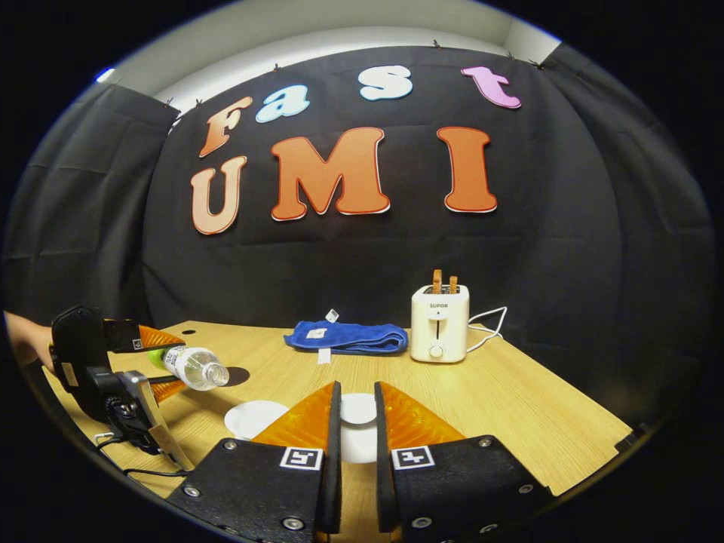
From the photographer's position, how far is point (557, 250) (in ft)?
1.66

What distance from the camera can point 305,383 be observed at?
15.34 inches

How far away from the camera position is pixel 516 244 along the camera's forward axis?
553mm

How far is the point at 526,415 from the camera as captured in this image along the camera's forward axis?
21.1cm

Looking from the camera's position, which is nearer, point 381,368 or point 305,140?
point 381,368

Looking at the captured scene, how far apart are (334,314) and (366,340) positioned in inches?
7.59

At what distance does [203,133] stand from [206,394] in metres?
1.18

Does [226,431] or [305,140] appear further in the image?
[305,140]

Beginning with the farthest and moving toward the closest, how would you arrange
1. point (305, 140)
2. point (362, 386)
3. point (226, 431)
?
point (305, 140)
point (362, 386)
point (226, 431)

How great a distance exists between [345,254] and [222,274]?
1.478 ft

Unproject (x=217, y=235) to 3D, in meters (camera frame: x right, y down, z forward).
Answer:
(-0.511, -0.148, 0.736)

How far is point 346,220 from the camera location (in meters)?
0.66

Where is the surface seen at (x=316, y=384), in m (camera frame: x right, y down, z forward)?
(-0.081, 0.231, 0.386)

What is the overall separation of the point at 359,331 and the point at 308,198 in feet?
1.48

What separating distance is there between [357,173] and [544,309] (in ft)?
2.29

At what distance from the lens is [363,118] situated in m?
0.61

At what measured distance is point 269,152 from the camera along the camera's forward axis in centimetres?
68.1

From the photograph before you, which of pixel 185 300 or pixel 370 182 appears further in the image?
pixel 185 300

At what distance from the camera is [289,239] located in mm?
690

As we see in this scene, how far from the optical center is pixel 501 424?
0.21 meters

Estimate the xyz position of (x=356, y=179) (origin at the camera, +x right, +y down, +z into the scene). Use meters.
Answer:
(-0.014, -0.293, 0.632)

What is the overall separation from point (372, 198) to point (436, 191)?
174 mm

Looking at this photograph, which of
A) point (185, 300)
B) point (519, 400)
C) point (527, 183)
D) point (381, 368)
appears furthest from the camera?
point (185, 300)
